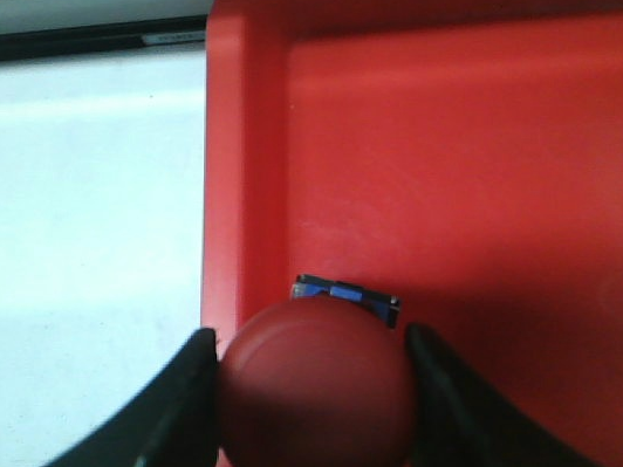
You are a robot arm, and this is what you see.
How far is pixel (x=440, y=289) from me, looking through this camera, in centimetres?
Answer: 20.4 cm
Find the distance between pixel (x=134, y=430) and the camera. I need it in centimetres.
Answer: 7.4 cm
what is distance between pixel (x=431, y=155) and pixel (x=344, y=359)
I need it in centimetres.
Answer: 13.6 cm
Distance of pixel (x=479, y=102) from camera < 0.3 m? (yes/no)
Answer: yes
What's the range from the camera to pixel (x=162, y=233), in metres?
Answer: 0.223 m
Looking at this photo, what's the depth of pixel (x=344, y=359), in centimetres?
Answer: 9.3 cm
